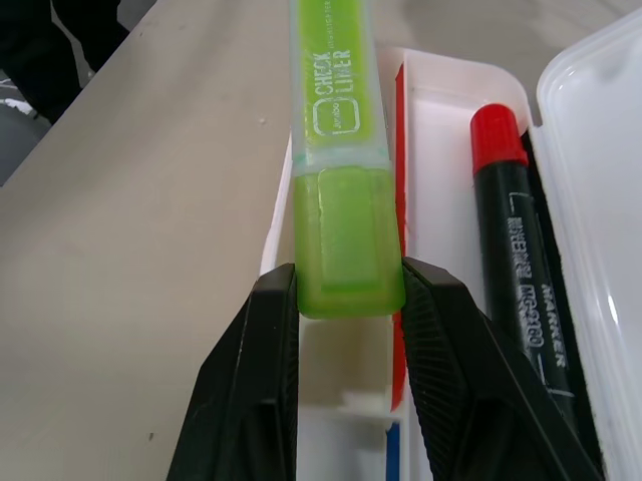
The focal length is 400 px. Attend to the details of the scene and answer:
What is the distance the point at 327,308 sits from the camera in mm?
89

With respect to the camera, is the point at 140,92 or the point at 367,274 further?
the point at 140,92

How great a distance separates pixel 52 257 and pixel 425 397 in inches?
4.72

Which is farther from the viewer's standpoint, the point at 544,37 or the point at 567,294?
the point at 544,37

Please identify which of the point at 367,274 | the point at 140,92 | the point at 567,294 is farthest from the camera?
the point at 140,92

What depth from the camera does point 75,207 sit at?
0.136 m

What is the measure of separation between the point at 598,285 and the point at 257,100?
0.144 m

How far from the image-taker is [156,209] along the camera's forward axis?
13.9cm

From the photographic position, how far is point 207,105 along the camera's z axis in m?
0.166

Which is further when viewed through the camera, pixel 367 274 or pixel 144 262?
pixel 144 262

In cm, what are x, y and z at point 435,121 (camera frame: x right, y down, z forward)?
(5.1, -5.1, 16.9)

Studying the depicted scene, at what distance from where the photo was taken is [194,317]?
0.120m

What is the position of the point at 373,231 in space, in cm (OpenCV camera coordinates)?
(1.3, -0.2, 9.3)

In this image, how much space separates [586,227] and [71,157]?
0.182 metres

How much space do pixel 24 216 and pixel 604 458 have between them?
0.187m

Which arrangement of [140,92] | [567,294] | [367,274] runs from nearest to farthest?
[367,274], [567,294], [140,92]

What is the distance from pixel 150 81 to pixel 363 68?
0.348 feet

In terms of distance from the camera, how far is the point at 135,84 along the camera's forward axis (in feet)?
0.555

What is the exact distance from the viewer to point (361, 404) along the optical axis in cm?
10.7

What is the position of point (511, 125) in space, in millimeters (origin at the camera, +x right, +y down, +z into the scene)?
(75, -44, 150)

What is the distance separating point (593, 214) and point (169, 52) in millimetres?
185

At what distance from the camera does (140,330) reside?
11.7 centimetres

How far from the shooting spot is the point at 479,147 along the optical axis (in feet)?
0.485
